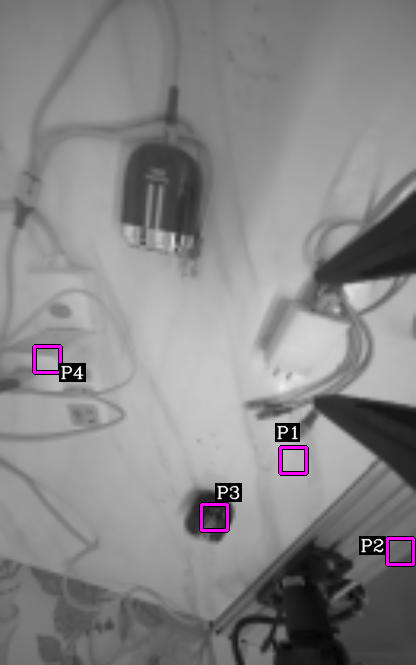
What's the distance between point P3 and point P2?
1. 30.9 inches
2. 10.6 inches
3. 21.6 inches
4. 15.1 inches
2.
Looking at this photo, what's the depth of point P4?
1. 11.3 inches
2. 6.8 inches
2.
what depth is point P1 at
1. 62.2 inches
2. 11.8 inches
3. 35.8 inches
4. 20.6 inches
2.
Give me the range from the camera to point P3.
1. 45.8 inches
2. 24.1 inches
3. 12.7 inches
3.
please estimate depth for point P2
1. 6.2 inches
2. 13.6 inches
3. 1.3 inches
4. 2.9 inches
2.
